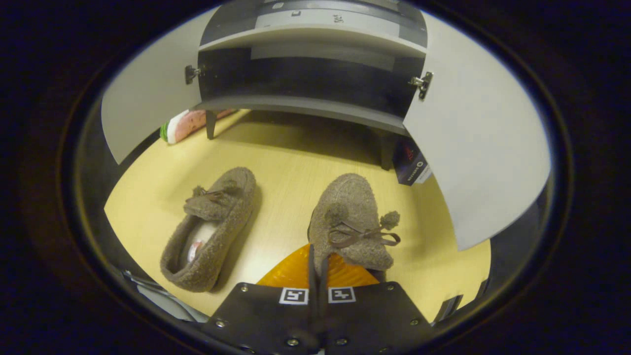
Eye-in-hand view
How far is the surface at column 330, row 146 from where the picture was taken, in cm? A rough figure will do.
33 cm
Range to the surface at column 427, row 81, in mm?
147 mm
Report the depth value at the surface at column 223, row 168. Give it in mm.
263 mm
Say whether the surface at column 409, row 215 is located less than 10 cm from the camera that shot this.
no
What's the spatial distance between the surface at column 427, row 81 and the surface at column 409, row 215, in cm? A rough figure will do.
25 cm
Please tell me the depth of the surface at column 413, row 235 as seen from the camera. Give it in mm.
203 mm
